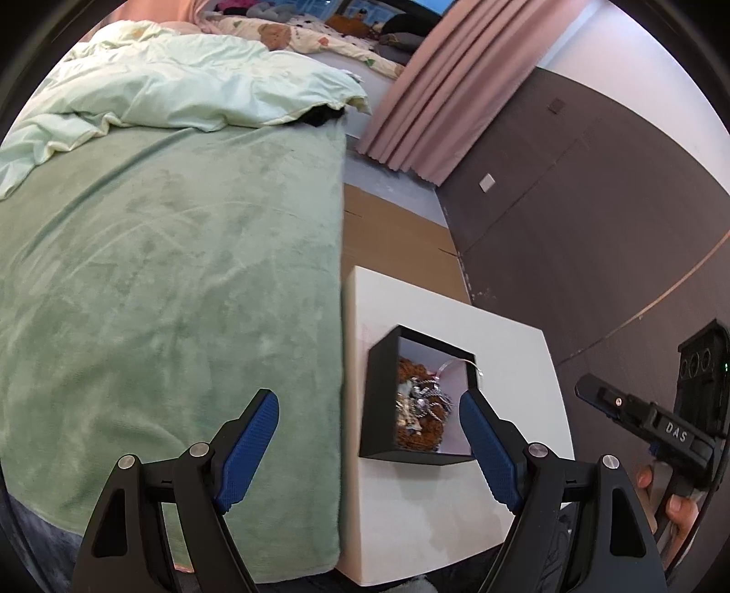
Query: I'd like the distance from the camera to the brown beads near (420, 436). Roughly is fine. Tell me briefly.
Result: Estimated at 24 centimetres.
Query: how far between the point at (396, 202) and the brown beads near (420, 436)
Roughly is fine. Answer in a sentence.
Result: I get 139 centimetres.
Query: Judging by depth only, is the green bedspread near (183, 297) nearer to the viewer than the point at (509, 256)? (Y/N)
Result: Y.
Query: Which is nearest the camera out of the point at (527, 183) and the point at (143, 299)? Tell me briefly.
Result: The point at (143, 299), by the look of it.
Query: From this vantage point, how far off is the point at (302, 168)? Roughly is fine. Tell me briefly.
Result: Maybe 44 centimetres.
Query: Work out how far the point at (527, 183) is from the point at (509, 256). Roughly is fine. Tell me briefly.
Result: Somewhere around 37 centimetres.
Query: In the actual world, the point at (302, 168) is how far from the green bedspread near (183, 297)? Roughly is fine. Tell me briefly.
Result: Around 33 centimetres, point to point.
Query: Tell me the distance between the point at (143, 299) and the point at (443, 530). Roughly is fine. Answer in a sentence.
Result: It's about 38 centimetres.
